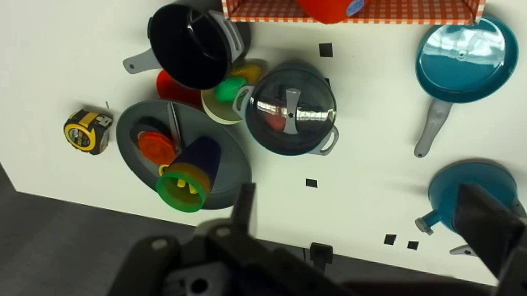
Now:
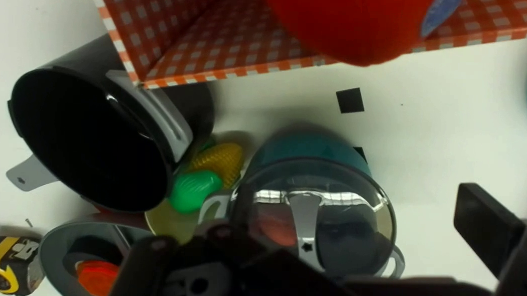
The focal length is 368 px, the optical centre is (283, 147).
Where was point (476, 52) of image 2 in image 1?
[389, 32]
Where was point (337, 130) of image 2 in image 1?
[316, 66]
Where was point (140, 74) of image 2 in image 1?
[229, 13]
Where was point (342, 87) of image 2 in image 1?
[322, 41]
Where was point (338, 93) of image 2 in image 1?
[319, 44]
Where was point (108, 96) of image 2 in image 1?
[188, 26]
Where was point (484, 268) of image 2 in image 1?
[390, 167]
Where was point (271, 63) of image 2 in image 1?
[289, 17]
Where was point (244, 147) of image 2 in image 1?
[262, 68]
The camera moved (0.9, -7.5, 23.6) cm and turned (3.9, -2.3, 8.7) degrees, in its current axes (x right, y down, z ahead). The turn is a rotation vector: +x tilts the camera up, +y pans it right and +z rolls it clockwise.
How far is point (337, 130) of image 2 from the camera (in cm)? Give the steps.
Same point in image 1: (316, 66)
Lens distortion: small
Corrected for the turn = (316, 66) rotated by (-3.9, 2.3, -8.7) degrees = (320, 86)
Shift in y = 86 - 130 = -44 px
Pixels from centre = 86 - 147 = -61 px
Depth = (focal length * move down - pixels from centre * move ahead) / shift = (368 * (-7.5) - (-61) * 23.6) / (-44) = (-2760 - (-1439.6)) / (-44) = -1320.4 / (-44) = 30.0 cm
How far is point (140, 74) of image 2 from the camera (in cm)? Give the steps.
Same point in image 1: (229, 13)
Lens distortion: small
Corrected for the turn = (229, 13) rotated by (-3.9, 2.3, -8.7) degrees = (228, 50)
Shift in x = 228 - 140 = 88 px
Pixels from centre = 228 - 283 = -55 px
Depth = (focal length * move right - pixels from centre * move ahead) / shift = (368 * 0.9 - (-55) * 23.6) / 88 = (331.2 - (-1298)) / 88 = 1629.2 / 88 = 18.5 cm
